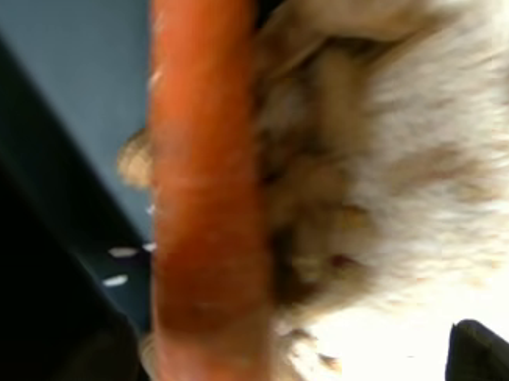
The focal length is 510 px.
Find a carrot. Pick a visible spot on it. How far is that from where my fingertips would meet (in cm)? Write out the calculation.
Where the fingertips would meet: pixel (288, 340), depth: about 9.5 cm
Carrot: pixel (214, 305), depth: about 9.5 cm
Forward = object depth - fingertip depth = 9.5 - 9.5 = 0.0 cm
Right of the fingertips: about -1.4 cm
Down from the fingertips: about -0.7 cm
Distance = sqrt(forward^2 + right^2 + down^2) = sqrt(0.0^2 + (-1.4)^2 + (-0.7)^2) = 1.6 cm
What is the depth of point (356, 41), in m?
0.10
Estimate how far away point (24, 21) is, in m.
0.11
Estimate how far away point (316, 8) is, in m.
0.10
